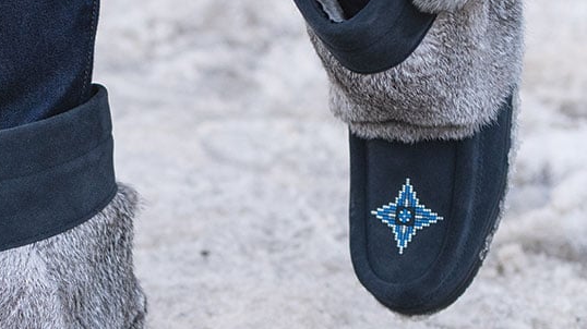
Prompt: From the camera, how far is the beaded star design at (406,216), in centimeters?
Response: 109.0 centimeters

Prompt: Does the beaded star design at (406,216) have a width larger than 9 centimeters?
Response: no

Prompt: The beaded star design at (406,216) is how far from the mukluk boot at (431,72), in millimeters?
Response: 123 millimeters

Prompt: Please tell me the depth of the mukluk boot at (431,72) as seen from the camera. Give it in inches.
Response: 39.5 inches

